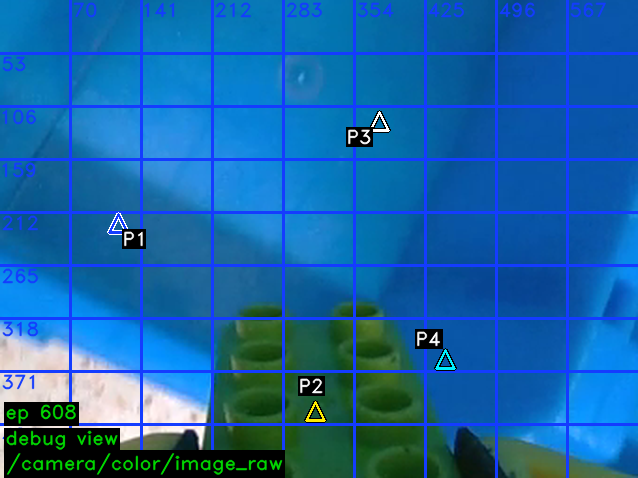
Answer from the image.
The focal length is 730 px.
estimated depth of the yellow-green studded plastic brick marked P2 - 98 millimetres.
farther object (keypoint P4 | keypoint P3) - Keypoint P3.
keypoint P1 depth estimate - 235 millimetres.
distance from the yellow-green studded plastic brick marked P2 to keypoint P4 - 120 millimetres.
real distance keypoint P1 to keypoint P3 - 100 millimetres.
